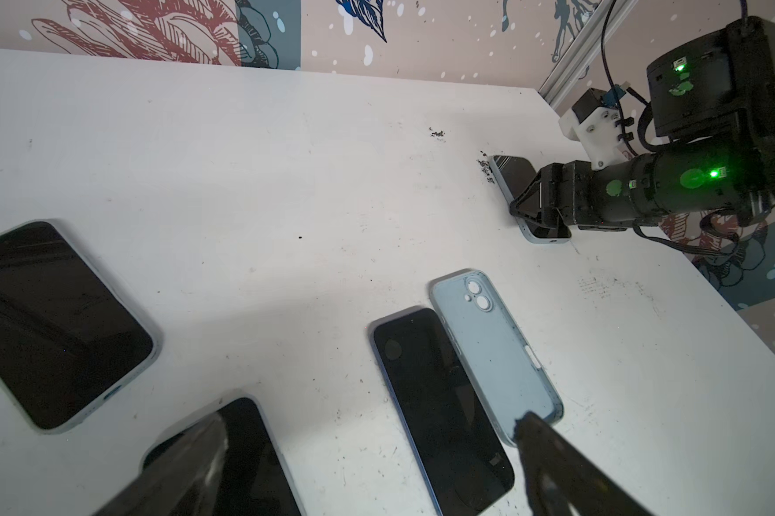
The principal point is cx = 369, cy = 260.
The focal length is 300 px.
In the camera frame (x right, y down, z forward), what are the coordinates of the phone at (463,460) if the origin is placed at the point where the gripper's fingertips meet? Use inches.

(2.9, 3.8, 5.4)

